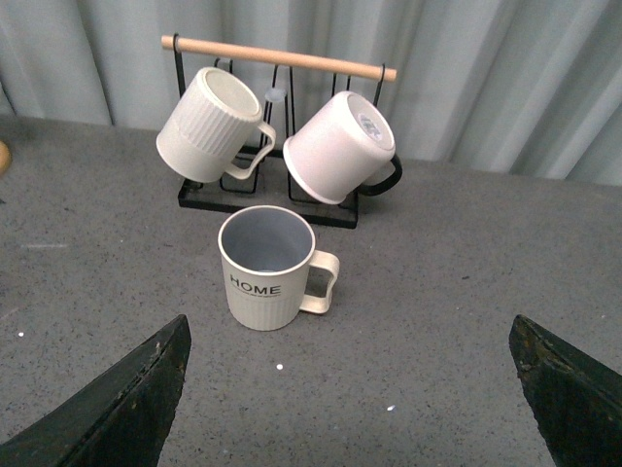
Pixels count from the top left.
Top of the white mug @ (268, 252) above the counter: 3.8 inches
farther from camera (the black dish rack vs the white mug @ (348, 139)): the black dish rack
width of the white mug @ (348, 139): 4.6 inches
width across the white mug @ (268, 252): 3.8 inches
